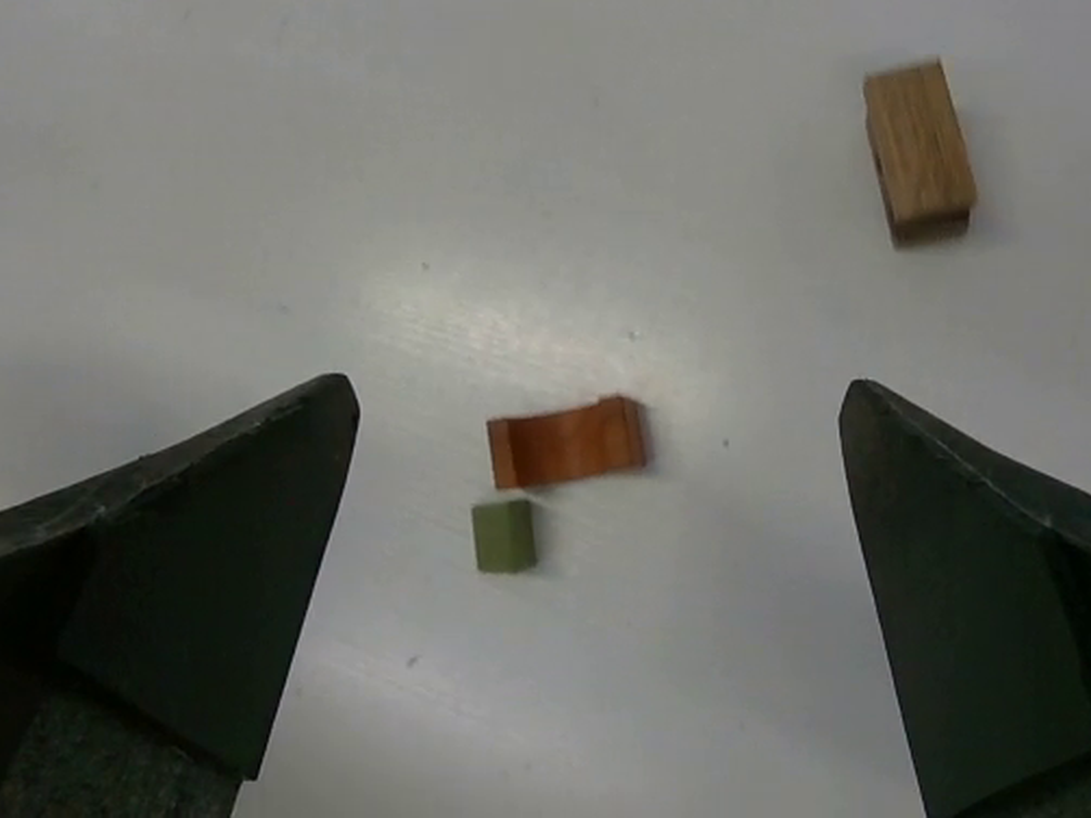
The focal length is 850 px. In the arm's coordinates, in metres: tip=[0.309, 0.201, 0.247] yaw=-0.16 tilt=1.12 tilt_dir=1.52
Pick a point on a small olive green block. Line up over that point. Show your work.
Small olive green block: at (504, 526)
Spot straight below the gripper: (739, 456)
Gap right in the picture: about -0.099 m
Gap up in the picture: about -0.029 m
Picture right, in the arm's axes = (cos(yaw), sin(yaw)) = (cos(-0.16), sin(-0.16)) = (0.987, -0.159)
Picture up, in the arm's axes = (-sin(yaw), cos(yaw)) = (0.159, 0.987)
Move = gap right * picture right + gap up * picture up = -0.099 * (0.987, -0.159) + (-0.029) * (0.159, 0.987) = (-0.102, -0.013) m
New position = tip + move = (0.309, 0.201) + (-0.102, -0.013) = (0.207, 0.188) m
Distance to move = sqrt((-0.102)^2 + (-0.013)^2) = 0.103 m
Lined up to begin with (within 0.02 m)? 0.103 >= 0.02, so no
